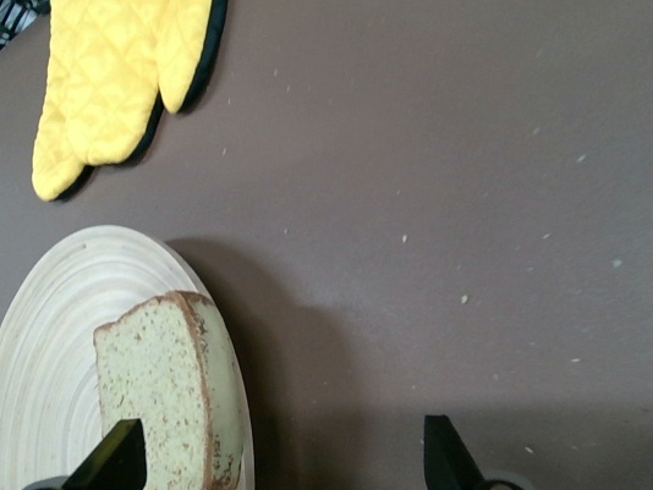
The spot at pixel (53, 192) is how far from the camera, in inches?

Measured from the camera, the spot at pixel (53, 192) is 17.0 in away.

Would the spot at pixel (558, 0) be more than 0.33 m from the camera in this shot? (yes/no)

no

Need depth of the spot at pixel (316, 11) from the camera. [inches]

Along the camera's viewing axis, the spot at pixel (316, 11) is 11.9 in out.

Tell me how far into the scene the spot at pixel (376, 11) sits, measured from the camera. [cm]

The distance between the lens and the spot at pixel (376, 11) is 27.4 cm.

